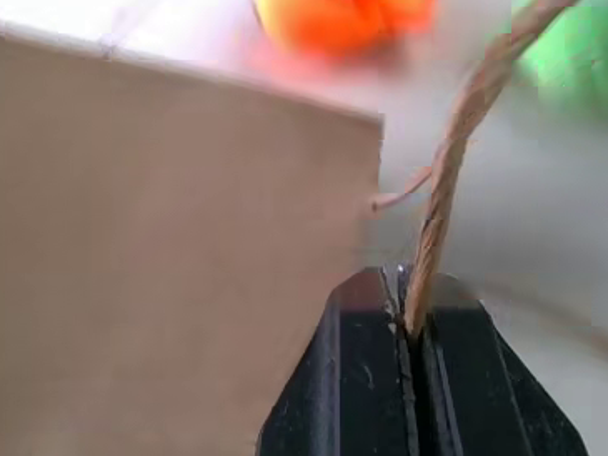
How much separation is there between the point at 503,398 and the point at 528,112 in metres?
0.241

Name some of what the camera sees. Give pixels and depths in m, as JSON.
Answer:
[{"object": "green plush toy", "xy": [607, 39], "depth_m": 0.239}]

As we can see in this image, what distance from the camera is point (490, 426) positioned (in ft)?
0.198

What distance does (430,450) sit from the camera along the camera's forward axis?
0.061 metres

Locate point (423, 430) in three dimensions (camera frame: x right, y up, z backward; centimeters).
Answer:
(1.2, -2.0, -6.4)

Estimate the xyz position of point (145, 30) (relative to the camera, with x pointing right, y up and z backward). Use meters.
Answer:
(-0.085, 0.107, -0.361)

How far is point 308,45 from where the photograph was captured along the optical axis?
0.296 m

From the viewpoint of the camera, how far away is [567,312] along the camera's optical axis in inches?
8.06

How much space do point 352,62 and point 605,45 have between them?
12.0cm

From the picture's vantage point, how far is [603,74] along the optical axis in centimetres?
24.0

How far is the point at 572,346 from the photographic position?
0.196 m

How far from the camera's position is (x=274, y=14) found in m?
0.299

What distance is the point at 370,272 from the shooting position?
0.276ft
